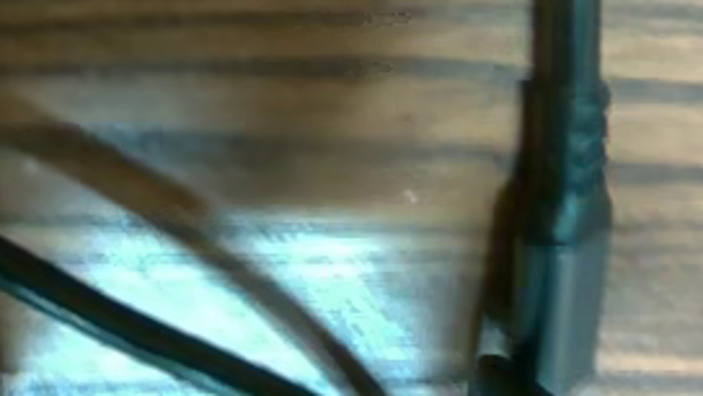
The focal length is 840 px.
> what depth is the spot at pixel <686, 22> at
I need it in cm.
8.8 centimeters
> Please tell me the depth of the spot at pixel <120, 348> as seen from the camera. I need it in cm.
10.0 centimeters
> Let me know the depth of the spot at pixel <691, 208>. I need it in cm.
10.0 centimeters
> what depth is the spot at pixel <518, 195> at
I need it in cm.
9.6 centimeters
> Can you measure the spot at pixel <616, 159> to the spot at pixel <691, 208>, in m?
0.011 meters
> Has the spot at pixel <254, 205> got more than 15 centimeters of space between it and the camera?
No
